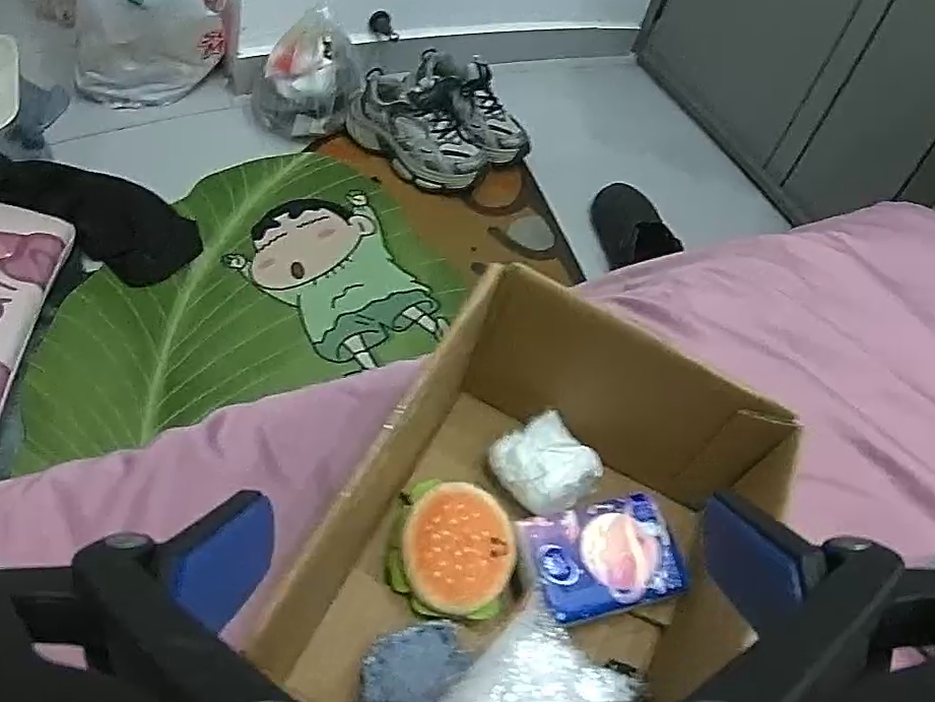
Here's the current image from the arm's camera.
After rotating the photo 90 degrees counterclockwise, is the blue tissue pack higher or lower than the plush hamburger?
=> higher
Which side of the plush hamburger is the inner side, facing the blue tissue pack, in the image, left or right?
=> right
